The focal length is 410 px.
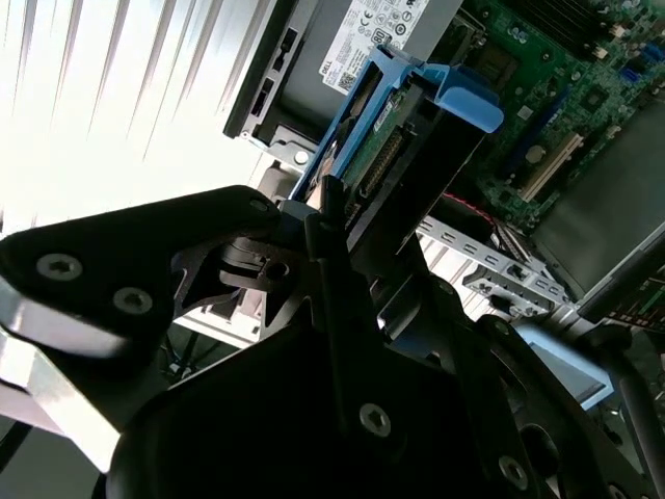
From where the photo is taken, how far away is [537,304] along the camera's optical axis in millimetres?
409

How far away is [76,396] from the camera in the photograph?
0.209 ft

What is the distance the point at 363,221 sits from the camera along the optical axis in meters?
0.134

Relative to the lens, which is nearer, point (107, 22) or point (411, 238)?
point (411, 238)

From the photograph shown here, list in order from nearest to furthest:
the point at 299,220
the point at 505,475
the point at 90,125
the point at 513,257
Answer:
the point at 505,475
the point at 299,220
the point at 513,257
the point at 90,125

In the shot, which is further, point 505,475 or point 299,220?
point 299,220

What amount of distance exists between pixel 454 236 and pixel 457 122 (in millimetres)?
215

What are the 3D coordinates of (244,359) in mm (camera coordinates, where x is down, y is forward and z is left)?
(20, 74, 16)

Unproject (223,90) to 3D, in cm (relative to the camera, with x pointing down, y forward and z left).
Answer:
(-16.7, 43.6, 11.4)

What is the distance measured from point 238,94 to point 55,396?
0.797 ft

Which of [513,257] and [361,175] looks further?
[513,257]

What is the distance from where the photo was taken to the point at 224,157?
47.4 cm

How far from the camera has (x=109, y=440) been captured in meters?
0.062

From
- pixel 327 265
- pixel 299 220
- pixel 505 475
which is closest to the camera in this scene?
pixel 505 475

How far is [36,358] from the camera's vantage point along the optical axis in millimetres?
66

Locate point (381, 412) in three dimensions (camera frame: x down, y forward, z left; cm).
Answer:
(2.8, 7.0, -0.9)

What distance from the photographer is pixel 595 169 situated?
17.52 inches

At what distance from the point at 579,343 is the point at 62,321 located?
2.250 ft

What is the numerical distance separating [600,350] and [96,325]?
69.8 centimetres

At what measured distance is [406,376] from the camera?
0.082m

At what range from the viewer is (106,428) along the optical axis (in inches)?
2.42

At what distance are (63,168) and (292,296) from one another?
49.8cm

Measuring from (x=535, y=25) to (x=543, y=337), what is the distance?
0.396 metres
